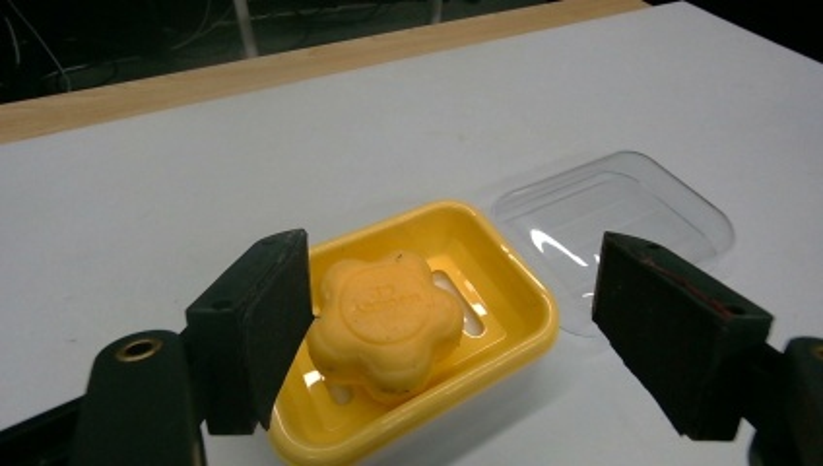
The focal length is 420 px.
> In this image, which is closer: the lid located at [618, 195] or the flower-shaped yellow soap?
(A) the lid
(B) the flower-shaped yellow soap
B
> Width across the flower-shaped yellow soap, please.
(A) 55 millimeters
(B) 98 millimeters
A
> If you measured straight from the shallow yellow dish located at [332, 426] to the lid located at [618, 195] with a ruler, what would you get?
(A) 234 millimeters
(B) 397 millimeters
A
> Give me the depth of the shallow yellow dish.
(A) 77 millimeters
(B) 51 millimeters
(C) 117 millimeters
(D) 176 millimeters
D
